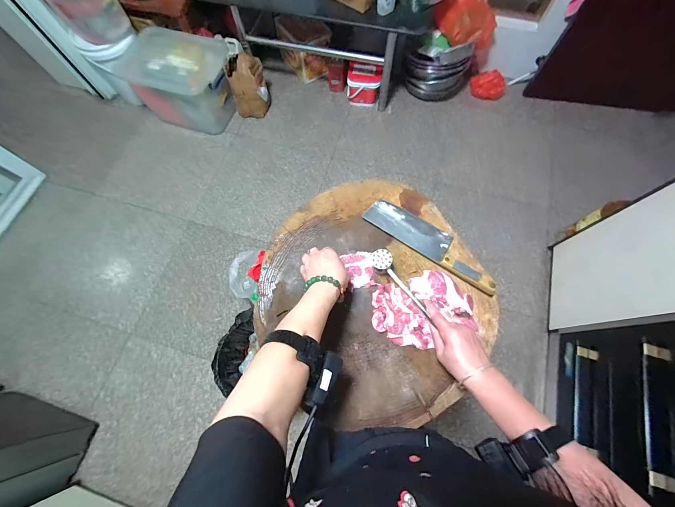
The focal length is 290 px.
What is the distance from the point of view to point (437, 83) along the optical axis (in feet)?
5.437

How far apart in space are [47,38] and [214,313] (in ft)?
4.969

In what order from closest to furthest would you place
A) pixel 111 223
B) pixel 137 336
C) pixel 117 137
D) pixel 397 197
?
1. pixel 397 197
2. pixel 137 336
3. pixel 111 223
4. pixel 117 137

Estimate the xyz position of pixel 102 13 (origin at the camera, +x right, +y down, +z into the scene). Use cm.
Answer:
(-104.3, -106.2, 127.2)

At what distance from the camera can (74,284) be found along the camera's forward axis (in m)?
1.330

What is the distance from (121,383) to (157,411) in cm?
19.2

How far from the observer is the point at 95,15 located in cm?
125.7

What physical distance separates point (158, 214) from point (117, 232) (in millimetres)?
203

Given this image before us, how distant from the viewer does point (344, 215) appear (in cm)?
62.5

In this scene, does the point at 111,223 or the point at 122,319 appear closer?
the point at 122,319

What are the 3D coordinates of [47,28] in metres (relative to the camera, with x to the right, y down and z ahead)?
(-1.336, -1.037, 1.325)

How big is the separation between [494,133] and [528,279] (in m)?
0.873

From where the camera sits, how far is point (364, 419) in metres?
0.495

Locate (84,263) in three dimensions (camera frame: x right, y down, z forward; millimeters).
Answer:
(-1195, 48, 1356)

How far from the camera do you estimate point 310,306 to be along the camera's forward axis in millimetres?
408

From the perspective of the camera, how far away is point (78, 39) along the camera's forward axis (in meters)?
1.385

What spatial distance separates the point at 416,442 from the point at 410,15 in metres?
1.626

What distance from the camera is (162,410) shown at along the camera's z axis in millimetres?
1225

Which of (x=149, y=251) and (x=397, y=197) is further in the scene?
(x=149, y=251)

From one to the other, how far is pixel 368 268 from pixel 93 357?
1.341m

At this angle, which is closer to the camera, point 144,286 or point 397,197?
point 397,197

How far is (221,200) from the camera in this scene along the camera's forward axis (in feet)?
4.917

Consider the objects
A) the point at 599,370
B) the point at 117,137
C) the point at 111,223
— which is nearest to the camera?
the point at 599,370
